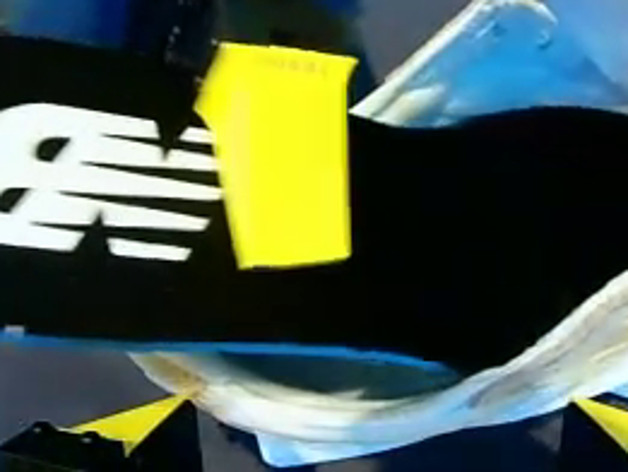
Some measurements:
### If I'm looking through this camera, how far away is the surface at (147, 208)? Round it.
The surface at (147, 208) sits about 8 centimetres away.

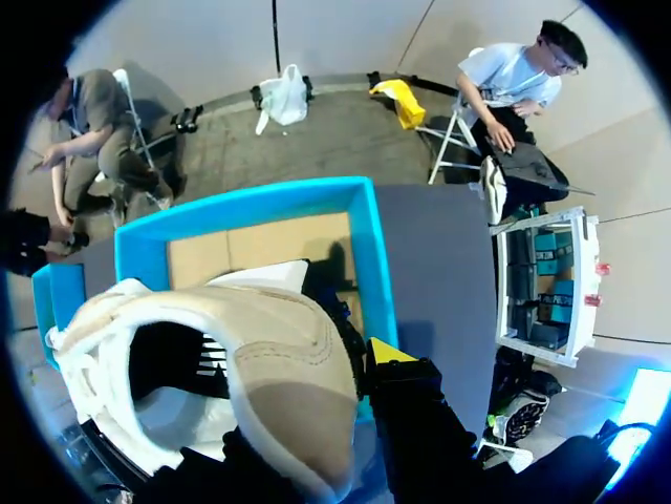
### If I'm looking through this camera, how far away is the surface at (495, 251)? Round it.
The surface at (495, 251) sits about 126 centimetres away.

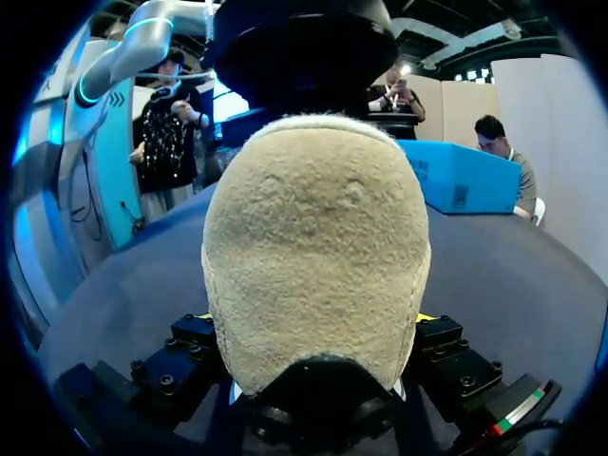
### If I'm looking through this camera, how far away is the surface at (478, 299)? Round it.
The surface at (478, 299) sits about 14 centimetres away.

